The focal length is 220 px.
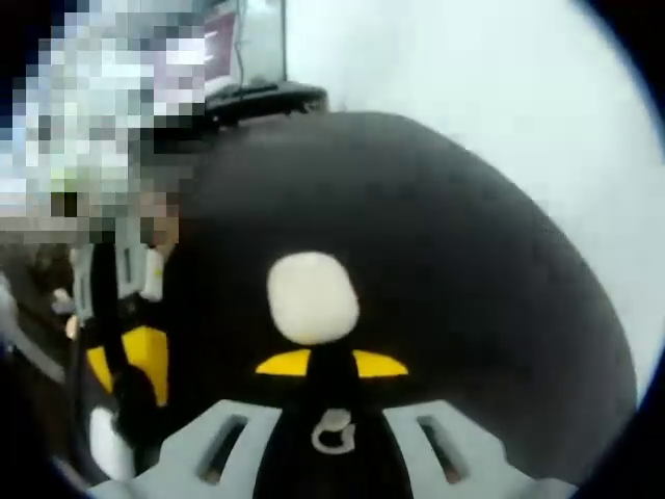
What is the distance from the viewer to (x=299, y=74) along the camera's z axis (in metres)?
1.189

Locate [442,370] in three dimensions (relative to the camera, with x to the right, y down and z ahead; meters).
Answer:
(0.069, 0.076, 0.112)

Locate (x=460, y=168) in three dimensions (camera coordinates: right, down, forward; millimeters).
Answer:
(216, -139, 311)

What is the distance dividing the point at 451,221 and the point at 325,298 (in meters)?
0.170

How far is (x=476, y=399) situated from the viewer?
0.095m

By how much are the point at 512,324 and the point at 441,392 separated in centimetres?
8.9

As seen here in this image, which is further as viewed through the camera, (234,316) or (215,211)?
(215,211)

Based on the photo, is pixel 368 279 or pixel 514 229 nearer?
pixel 368 279

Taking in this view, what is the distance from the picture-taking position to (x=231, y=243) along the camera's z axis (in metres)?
0.183

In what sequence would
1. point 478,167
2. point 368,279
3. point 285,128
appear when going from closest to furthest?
point 368,279, point 478,167, point 285,128

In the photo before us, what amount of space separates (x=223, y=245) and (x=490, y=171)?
0.459 metres

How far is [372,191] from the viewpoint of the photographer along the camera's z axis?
0.241m

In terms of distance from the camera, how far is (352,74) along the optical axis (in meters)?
0.694

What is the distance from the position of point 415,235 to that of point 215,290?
17.8 centimetres

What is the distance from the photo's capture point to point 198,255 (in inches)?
6.82

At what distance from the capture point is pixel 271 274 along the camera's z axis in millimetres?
132

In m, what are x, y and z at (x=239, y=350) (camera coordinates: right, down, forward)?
(-0.060, 0.064, 0.120)

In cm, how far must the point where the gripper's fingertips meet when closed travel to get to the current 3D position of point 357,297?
3.2

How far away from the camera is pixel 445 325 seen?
134 mm

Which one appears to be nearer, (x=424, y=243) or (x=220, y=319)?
(x=220, y=319)

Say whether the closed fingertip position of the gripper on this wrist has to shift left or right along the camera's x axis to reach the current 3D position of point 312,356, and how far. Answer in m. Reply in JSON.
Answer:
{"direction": "left", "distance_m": 0.023}

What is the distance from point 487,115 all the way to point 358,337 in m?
0.486

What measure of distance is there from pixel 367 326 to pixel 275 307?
6.0 cm

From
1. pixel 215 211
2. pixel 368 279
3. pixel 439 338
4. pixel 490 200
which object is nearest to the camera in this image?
pixel 439 338

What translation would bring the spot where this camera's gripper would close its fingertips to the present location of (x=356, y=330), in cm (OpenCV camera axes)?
(0.3, -0.4, 0.6)

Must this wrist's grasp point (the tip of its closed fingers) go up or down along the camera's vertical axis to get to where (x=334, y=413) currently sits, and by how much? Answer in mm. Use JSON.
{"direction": "down", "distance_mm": 20}

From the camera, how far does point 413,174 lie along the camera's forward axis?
280 mm
